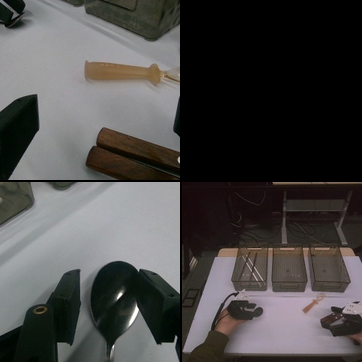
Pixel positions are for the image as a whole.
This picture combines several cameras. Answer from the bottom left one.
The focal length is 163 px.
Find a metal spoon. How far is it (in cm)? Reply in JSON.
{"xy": [115, 294], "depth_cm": 9.7}
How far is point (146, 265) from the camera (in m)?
0.137
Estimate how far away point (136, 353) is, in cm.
10.6
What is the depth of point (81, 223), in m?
0.150
